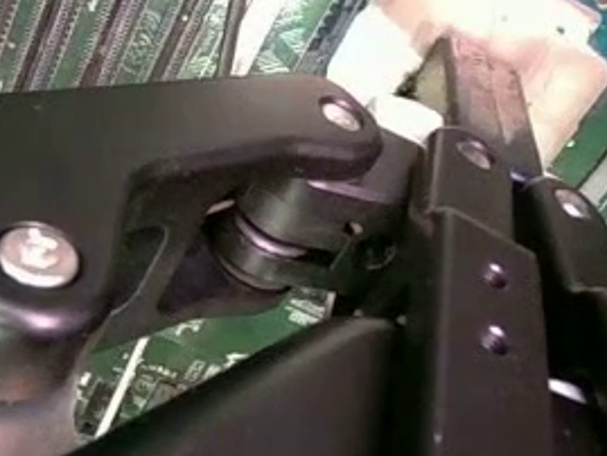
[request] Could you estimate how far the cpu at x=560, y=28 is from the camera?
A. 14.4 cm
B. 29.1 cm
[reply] A.
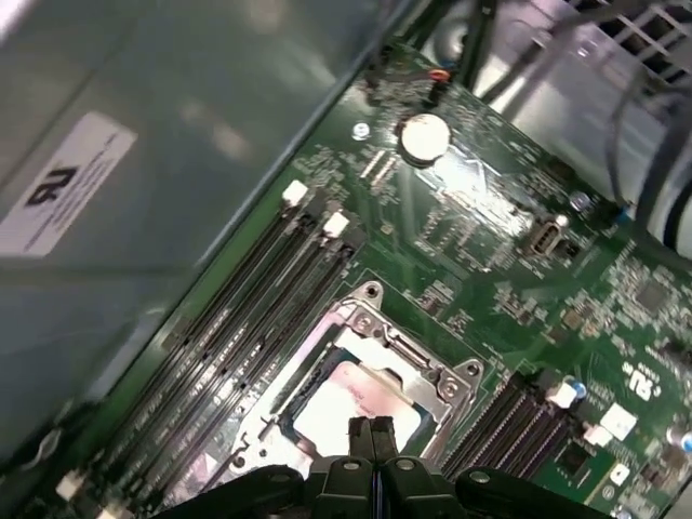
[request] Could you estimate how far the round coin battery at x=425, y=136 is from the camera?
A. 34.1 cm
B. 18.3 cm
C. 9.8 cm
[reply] B.
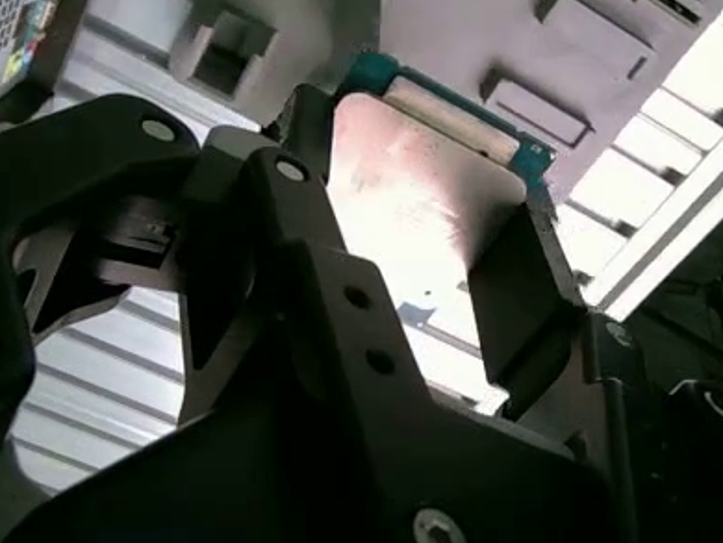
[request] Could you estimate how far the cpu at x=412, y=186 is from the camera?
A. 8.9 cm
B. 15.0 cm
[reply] B.
